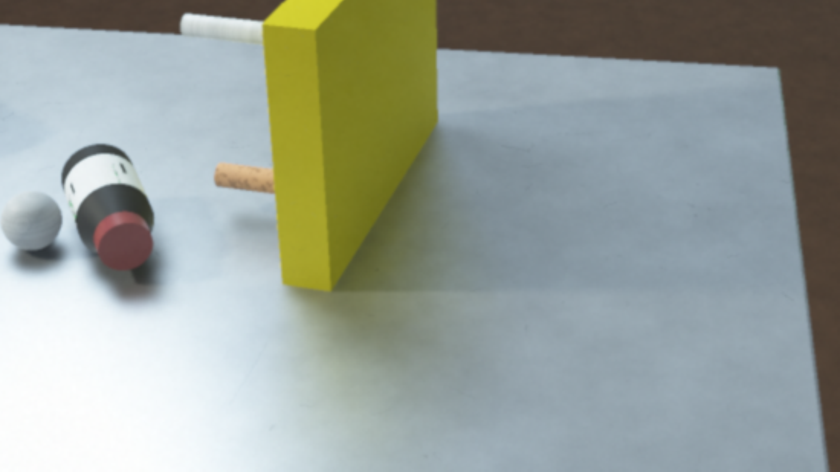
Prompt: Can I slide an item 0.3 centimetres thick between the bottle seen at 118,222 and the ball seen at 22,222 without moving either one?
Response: Yes

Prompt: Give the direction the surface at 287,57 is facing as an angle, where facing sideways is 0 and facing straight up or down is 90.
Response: Approximately 0 deg

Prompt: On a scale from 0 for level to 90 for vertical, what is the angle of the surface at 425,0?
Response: Approximately 90 deg

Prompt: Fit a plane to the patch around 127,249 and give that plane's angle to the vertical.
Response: Approximately 0 deg

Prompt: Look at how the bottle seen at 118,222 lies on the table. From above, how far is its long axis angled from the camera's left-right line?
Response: Approximately 69 deg

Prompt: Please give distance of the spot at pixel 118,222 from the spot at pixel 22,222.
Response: Approximately 6.4 centimetres

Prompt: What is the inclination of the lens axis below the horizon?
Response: Approximately 32 deg

